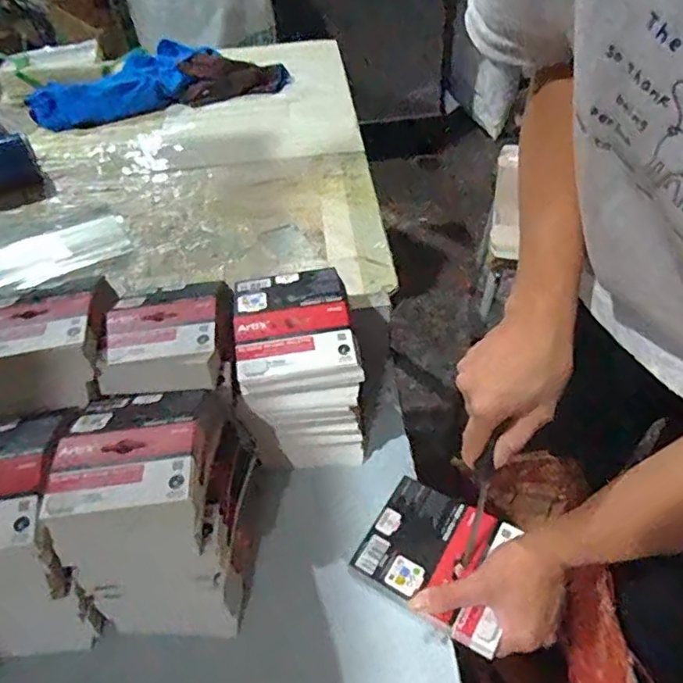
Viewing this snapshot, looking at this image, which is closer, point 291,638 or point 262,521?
point 291,638

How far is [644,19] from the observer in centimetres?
22.4

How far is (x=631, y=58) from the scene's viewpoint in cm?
23.6

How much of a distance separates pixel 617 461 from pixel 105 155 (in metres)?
0.821

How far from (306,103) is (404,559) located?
0.776m

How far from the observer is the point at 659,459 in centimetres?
37.7

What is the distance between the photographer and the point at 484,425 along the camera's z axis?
0.416m

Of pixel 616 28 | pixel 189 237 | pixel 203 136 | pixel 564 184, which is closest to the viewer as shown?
pixel 616 28

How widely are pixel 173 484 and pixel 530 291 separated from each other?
279 mm

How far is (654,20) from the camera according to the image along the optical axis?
0.221 meters

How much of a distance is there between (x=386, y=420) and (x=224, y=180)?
16.67 inches

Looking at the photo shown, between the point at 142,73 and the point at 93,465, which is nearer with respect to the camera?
the point at 93,465

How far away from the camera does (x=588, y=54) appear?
0.836ft

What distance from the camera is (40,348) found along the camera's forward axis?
18.63 inches

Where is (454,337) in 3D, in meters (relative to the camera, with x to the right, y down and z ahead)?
(0.276, -0.009, 1.418)

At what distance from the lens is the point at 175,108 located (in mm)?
973

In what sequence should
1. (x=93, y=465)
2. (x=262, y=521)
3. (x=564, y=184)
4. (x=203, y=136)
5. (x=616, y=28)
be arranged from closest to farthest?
(x=616, y=28), (x=564, y=184), (x=93, y=465), (x=262, y=521), (x=203, y=136)

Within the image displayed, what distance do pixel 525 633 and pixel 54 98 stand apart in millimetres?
993

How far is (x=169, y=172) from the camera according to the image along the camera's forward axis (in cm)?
83.2

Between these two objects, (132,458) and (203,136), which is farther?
(203,136)

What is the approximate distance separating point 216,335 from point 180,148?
0.497 metres

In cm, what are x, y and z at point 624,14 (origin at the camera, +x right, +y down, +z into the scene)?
(11.2, -12.9, 22.9)

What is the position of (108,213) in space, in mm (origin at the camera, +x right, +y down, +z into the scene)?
(-308, -169, 766)
